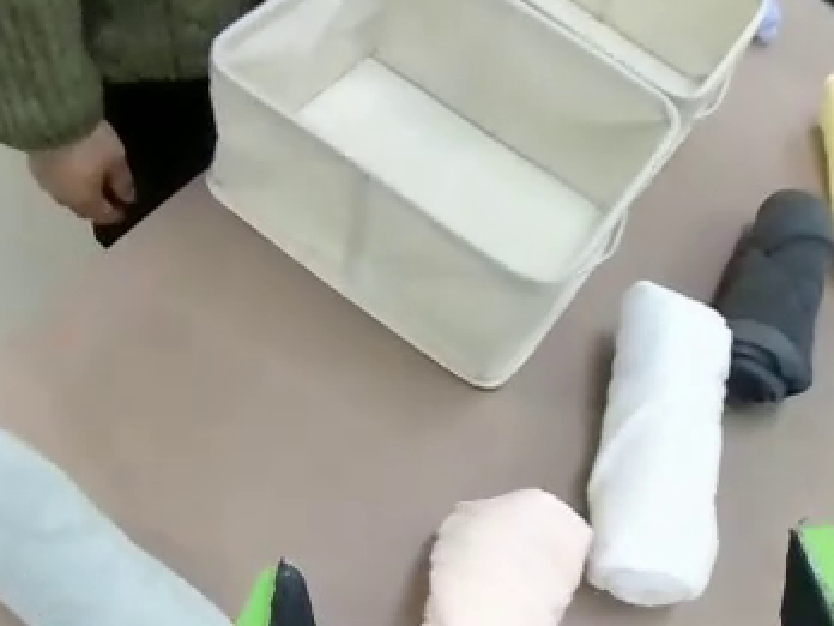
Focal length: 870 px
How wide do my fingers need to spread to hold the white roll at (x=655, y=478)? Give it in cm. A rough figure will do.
8 cm
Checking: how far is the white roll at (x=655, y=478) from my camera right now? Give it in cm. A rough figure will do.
54 cm
